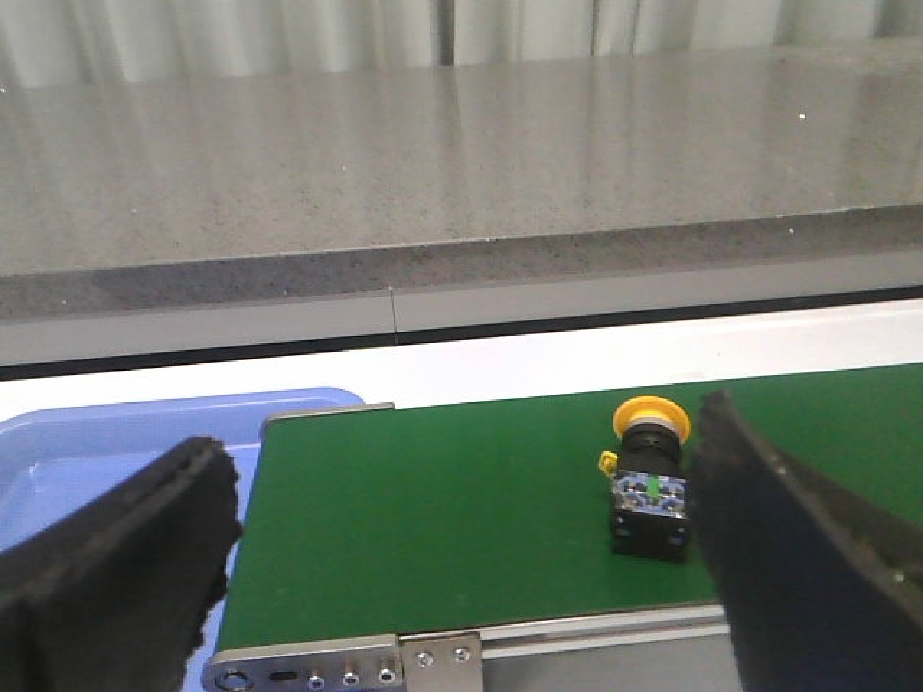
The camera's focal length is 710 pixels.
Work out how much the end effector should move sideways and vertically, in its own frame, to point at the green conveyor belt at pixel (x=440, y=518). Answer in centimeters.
left: 1 centimeter, then down: 15 centimeters
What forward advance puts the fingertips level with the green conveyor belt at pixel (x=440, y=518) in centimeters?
20 centimeters
